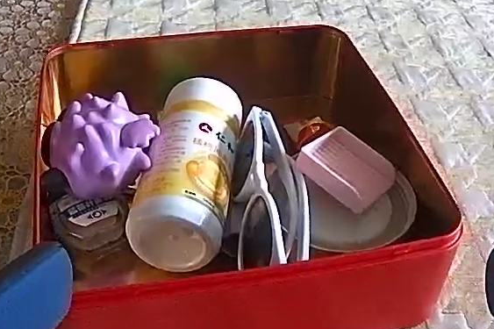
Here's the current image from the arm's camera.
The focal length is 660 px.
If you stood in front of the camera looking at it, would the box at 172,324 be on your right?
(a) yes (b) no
a
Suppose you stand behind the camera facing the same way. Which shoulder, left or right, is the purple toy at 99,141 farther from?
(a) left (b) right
b
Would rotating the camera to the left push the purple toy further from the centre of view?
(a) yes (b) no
b
